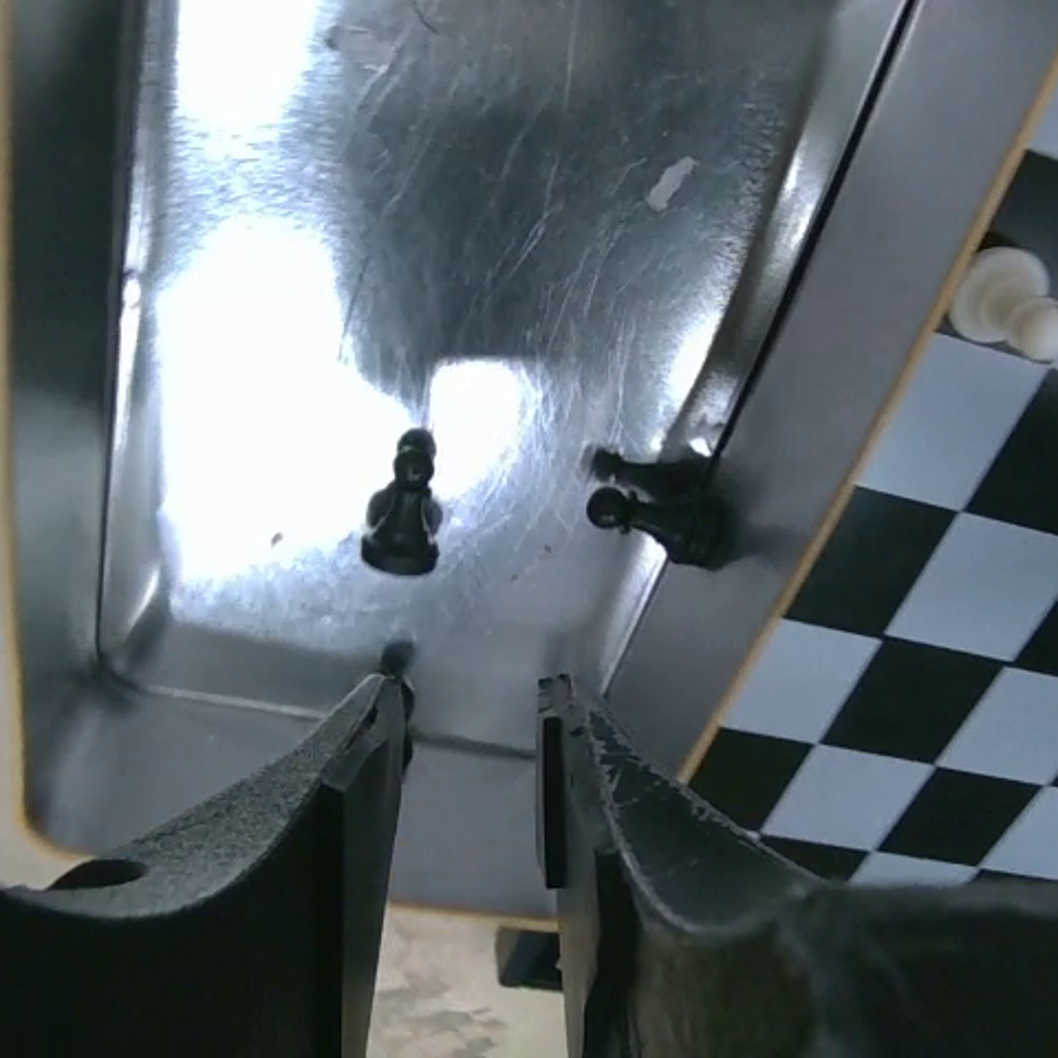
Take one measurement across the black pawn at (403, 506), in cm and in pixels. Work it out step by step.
True size ≈ 3.0 cm
Edges: (396, 573), (412, 428)
Apparent size = √((412 - 396)² + (573 - 428)²) = 146 px
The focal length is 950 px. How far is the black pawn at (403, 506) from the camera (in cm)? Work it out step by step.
Depth = focal length × true size / apparent size = 950 × 3.0 / 146 = 19.5 cm
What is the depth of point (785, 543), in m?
0.15
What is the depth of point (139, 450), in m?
0.18
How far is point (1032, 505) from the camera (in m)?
0.18
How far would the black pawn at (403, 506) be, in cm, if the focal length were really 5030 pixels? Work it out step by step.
Depth = focal length × true size / apparent size = 5030 × 3.0 / 146 = 103.4 cm
